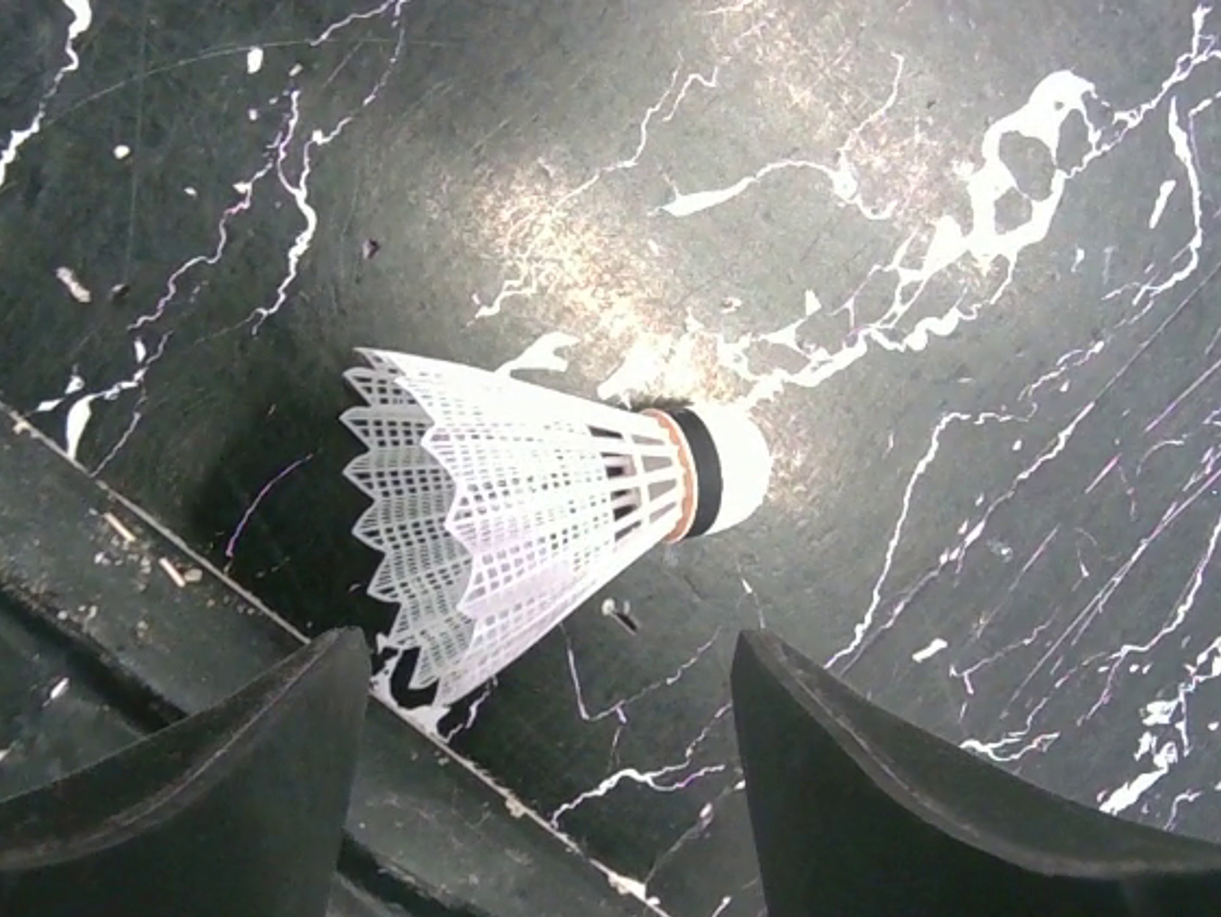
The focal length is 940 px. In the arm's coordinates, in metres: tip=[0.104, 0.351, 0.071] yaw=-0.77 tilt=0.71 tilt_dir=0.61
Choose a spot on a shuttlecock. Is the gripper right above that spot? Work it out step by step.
Shuttlecock: pixel (526, 483)
Where the gripper would land: (509, 581)
Gap right in the picture ~ -0.002 m
Gap up in the picture ~ 0.027 m
Picture right, in the arm's axes = (cos(yaw), sin(yaw)) = (cos(-0.77), sin(-0.77)) = (0.718, -0.696)
Picture up, in the arm's axes = (-sin(yaw), cos(yaw)) = (0.696, 0.718)
Move = gap right * picture right + gap up * picture up = -0.002 * (0.718, -0.696) + 0.027 * (0.696, 0.718) = (0.017, 0.021) m
Goal = tip + move = (0.104, 0.351) + (0.017, 0.021) = (0.121, 0.372) m
Length of the move = sqrt(0.017**2 + 0.021**2) = 0.027 m
Lined up (within 0.02 m)? 0.027 >= 0.02, so no
